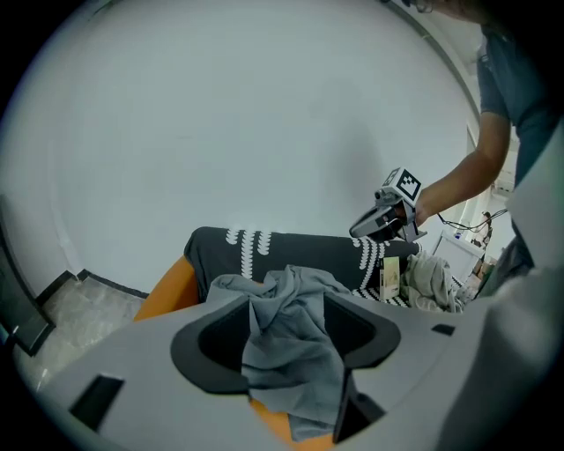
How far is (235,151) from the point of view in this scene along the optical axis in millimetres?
467

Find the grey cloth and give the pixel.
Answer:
[290,344]

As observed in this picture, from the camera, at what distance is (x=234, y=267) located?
499 millimetres

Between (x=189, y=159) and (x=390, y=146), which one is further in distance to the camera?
(x=390, y=146)

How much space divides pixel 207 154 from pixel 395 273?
114.2 cm

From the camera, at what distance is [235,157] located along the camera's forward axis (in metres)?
0.475

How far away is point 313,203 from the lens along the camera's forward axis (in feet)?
1.957

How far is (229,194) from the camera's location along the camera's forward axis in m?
0.522

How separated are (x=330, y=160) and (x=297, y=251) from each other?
1.417 ft

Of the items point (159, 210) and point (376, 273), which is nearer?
point (159, 210)

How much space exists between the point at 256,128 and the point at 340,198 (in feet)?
1.587

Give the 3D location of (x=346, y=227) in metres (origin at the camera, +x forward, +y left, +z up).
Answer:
(0.651, -0.325, 0.000)

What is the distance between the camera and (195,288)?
1.419ft

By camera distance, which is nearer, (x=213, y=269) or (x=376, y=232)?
(x=376, y=232)

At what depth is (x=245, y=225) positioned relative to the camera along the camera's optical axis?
57.2 cm

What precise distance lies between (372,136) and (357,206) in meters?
0.371

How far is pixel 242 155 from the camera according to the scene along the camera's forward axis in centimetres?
47.8

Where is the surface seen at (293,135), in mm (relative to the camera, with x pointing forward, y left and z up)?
(480, -41, 380)
